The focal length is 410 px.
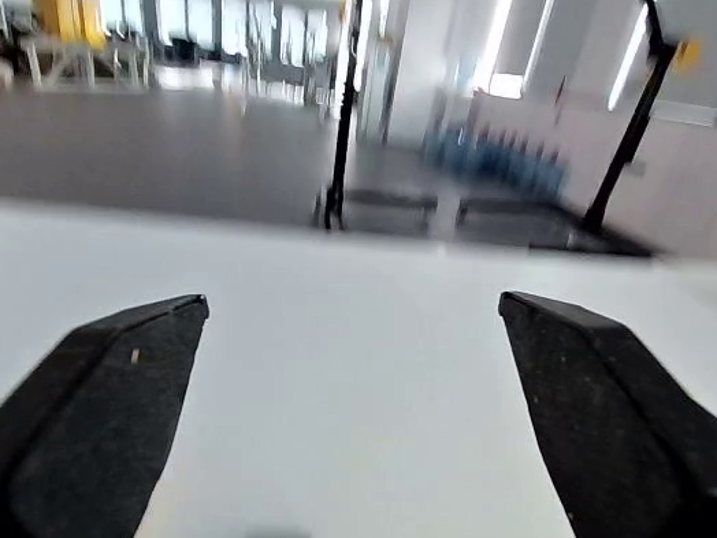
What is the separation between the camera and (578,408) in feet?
0.227

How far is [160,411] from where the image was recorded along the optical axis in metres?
0.075

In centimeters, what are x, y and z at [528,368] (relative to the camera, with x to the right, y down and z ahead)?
(3.5, 2.1, 8.8)

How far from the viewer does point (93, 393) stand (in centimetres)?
5.8

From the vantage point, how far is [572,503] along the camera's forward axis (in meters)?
0.068

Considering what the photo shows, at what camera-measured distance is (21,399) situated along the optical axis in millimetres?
54

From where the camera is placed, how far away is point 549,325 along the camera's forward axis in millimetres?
81

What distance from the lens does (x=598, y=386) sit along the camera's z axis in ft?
0.213

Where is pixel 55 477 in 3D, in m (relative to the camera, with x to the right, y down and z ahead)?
(-0.039, 0.027, 0.050)

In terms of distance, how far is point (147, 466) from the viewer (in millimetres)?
70

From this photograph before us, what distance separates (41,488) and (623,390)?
3.06 inches

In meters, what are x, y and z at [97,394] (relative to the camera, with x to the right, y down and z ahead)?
(-0.039, 0.019, 0.059)

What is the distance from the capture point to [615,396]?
6.2cm
